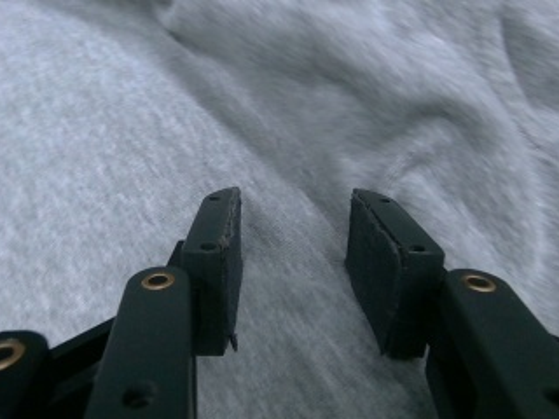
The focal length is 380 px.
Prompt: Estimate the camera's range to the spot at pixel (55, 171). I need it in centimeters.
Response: 11.2 centimeters

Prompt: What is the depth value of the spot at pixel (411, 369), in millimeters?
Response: 90 millimeters

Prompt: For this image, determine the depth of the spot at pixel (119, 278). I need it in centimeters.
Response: 9.7 centimeters

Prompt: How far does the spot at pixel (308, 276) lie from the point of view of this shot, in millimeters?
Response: 103 millimeters

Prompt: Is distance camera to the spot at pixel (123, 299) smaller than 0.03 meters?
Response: no

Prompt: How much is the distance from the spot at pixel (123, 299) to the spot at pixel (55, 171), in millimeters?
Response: 67 millimeters

